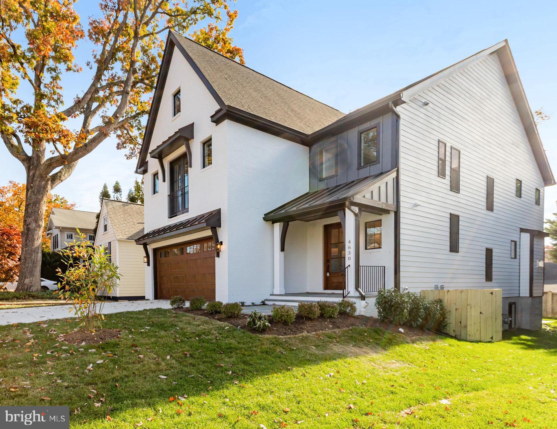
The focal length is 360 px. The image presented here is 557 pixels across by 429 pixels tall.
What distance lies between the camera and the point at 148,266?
644 inches

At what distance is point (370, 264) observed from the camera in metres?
11.1

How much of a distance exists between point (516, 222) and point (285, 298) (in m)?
12.2

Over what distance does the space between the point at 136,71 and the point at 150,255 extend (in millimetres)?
10653

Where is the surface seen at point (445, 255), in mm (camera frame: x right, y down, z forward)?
(5807, 1421, 12422)

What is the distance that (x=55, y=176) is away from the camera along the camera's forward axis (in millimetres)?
17688

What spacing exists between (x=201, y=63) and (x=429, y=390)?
496 inches

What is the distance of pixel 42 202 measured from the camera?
56.3ft

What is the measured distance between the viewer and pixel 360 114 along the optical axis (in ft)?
37.7

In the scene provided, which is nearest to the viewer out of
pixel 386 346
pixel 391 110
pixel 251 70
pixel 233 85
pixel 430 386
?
pixel 430 386

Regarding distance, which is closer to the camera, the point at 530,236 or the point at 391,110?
the point at 391,110

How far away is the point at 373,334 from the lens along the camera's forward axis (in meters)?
7.89

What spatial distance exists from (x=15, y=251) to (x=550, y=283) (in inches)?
1822

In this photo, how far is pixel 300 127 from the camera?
13.5 meters

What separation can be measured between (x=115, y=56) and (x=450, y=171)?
17.8m

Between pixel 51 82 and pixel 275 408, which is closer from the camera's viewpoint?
pixel 275 408

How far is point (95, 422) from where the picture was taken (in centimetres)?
380

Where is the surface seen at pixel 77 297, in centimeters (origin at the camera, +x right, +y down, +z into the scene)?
(-360, 149, 641)

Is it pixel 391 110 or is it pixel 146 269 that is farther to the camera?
pixel 146 269

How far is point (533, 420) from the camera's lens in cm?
452

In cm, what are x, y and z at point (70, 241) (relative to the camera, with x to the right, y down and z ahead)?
(-2386, 305, 4100)

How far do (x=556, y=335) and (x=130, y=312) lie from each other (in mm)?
14996

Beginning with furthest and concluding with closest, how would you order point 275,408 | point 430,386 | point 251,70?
point 251,70, point 430,386, point 275,408
